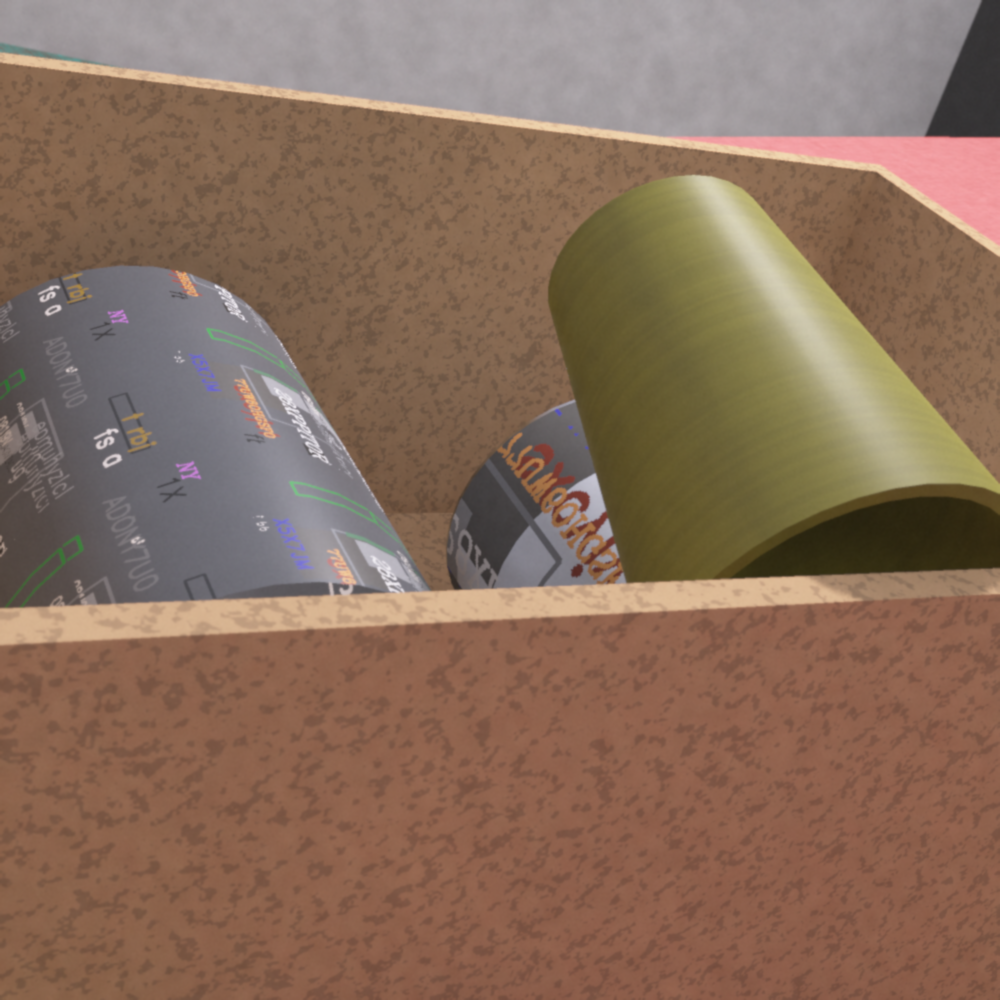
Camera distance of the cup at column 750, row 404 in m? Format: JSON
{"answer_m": 0.247}
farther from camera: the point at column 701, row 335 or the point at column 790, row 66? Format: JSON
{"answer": "point at column 790, row 66"}
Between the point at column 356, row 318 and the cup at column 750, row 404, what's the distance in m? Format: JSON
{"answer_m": 0.168}
